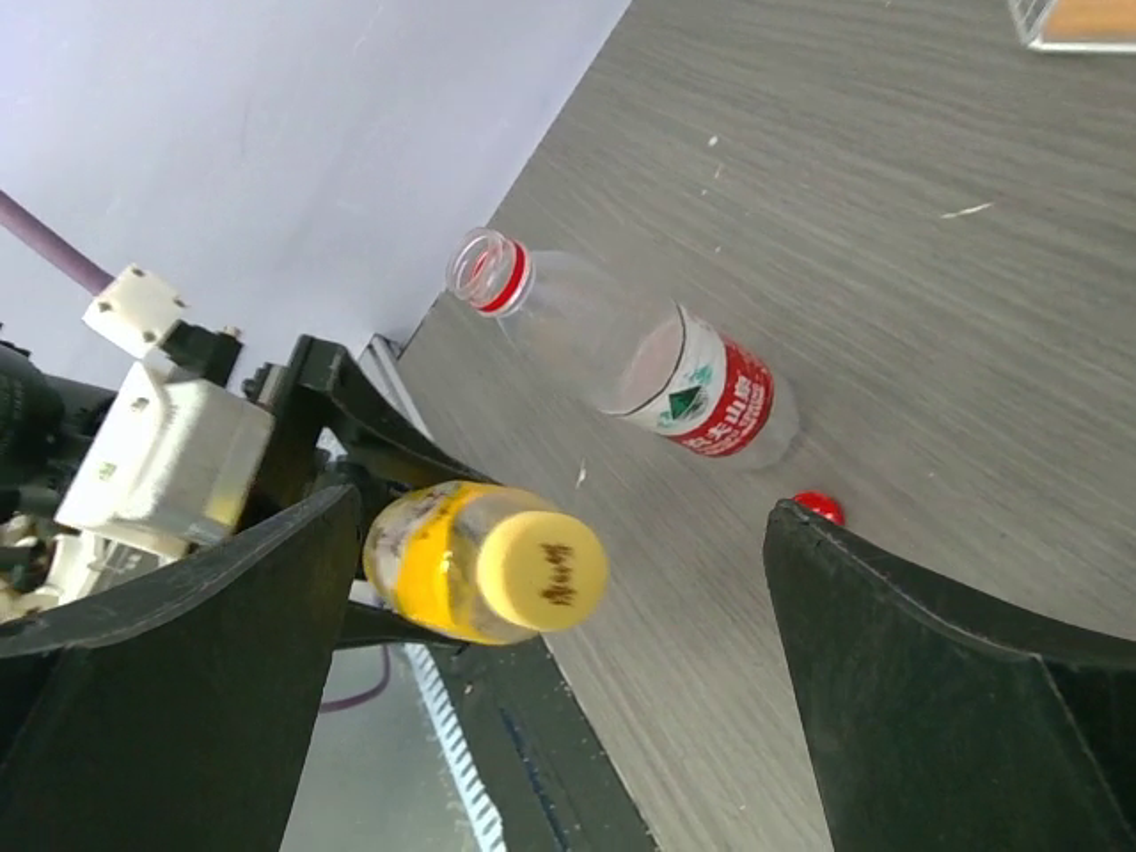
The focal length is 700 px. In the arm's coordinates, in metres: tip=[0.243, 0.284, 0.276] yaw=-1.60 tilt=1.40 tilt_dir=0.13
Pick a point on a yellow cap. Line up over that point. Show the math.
Yellow cap: pixel (542, 563)
Spot straight below the gripper: (939, 649)
Gap right in the image ≈ -0.023 m
Gap up in the image ≈ -0.005 m (as if seen from straight overhead; perspective puts the point's pixel above the landing spot)
Image right, in the arm's axes = (cos(yaw), sin(yaw)) = (cos(-1.60), sin(-1.60)) = (-0.029, -1.000)
Image up, in the arm's axes = (-sin(yaw), cos(yaw)) = (1.000, -0.029)
Move = gap right * image right + gap up * image up = -0.023 * (-0.029, -1.000) + (-0.005) * (1.000, -0.029) = (-0.004, 0.023) m
Goal = tip + move = (0.243, 0.284) + (-0.004, 0.023) = (0.239, 0.307) m
Length of the move = sqrt((-0.004)^2 + 0.023^2) = 0.023 m
Lined up already (within 0.02 m)? 0.023 >= 0.02, so no
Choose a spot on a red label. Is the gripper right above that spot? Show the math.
Red label: pixel (739, 416)
Spot straight below the gripper: (939, 649)
Gap right in the image ≈ -0.051 m
Gap up in the image ≈ 0.111 m
Image right, in the arm's axes = (cos(yaw), sin(yaw)) = (cos(-1.60), sin(-1.60)) = (-0.029, -1.000)
Image up, in the arm's axes = (-sin(yaw), cos(yaw)) = (1.000, -0.029)
Move = gap right * image right + gap up * image up = -0.051 * (-0.029, -1.000) + 0.111 * (1.000, -0.029) = (0.112, 0.048) m
Goal = tip + move = (0.243, 0.284) + (0.112, 0.048) = (0.355, 0.332) m
Length of the move = sqrt(0.112^2 + 0.048^2) = 0.122 m
Lined up (within 0.02 m)? 0.122 >= 0.02, so no
